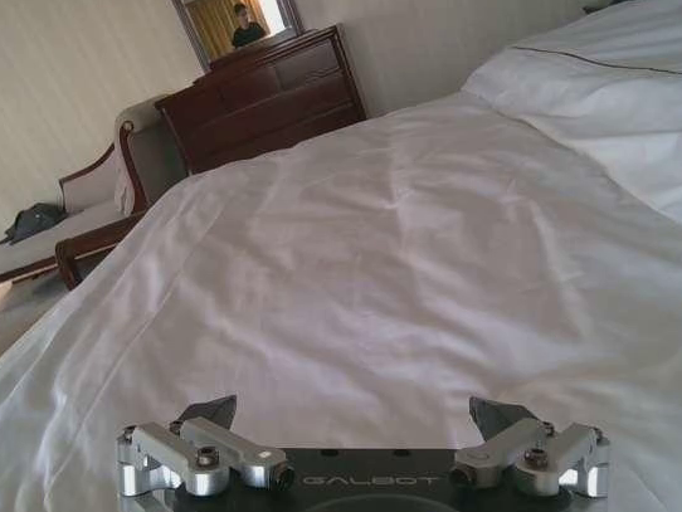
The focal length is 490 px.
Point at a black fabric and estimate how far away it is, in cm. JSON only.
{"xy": [40, 217], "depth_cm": 351.1}
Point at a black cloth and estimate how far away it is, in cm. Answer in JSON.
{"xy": [244, 37], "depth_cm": 311.2}
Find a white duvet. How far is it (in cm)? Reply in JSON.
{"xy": [514, 239], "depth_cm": 56.1}
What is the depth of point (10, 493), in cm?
50.1
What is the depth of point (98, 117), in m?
3.451
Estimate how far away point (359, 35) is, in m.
3.085
